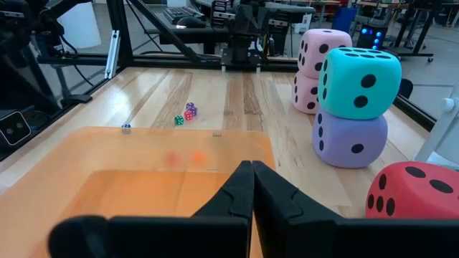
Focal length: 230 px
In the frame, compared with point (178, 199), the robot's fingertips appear higher.
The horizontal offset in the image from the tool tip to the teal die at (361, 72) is 14.7 cm to the right.
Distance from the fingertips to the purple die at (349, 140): 26.6 cm.
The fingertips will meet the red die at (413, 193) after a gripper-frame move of 15.4 cm to the right, 7.0 cm down and 7.9 cm forward.
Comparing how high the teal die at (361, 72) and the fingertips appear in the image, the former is higher.
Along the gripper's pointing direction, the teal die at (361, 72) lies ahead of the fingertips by 19.1 cm.
